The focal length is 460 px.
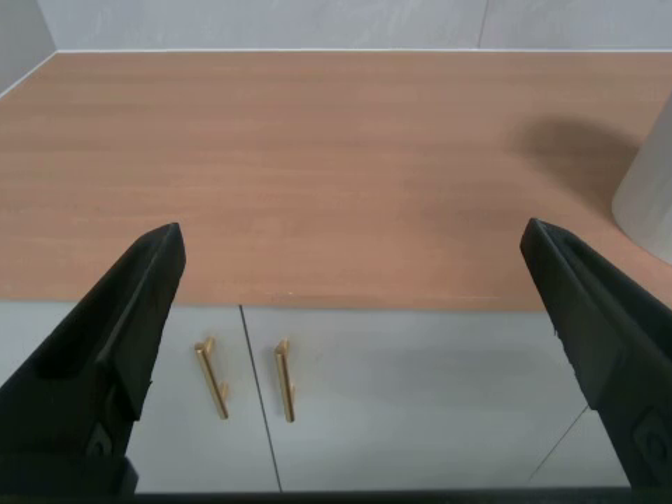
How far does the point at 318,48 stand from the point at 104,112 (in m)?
0.402

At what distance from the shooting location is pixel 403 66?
81.1 cm

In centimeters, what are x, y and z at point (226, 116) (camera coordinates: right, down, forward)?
(-15.8, -19.4, 64.9)

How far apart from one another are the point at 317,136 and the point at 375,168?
0.108 meters

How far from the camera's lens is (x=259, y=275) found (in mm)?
419

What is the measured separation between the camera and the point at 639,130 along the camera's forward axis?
0.648 meters

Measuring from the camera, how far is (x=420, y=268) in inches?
17.08

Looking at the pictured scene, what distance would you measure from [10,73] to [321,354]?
0.679 metres

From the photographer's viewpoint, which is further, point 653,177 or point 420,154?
point 420,154

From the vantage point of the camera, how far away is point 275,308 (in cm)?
43.0

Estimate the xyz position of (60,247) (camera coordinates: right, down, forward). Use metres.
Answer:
(-0.275, -0.005, 0.443)

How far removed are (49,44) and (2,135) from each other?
297 millimetres

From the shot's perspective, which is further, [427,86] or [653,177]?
[427,86]

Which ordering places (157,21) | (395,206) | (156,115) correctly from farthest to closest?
(157,21)
(156,115)
(395,206)

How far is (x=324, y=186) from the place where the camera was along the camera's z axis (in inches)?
20.73

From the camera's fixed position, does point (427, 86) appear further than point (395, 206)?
Yes

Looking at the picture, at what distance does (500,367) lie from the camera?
51.9 centimetres

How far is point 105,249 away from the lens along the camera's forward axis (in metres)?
0.439

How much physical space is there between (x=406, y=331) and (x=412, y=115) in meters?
0.352

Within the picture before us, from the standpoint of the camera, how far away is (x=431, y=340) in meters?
0.475

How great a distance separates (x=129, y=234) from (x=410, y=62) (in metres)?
0.597

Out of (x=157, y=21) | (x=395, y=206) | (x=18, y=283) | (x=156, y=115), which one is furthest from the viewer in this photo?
(x=157, y=21)

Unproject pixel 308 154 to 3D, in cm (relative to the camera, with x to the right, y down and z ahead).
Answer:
(-3.5, -12.3, 57.7)
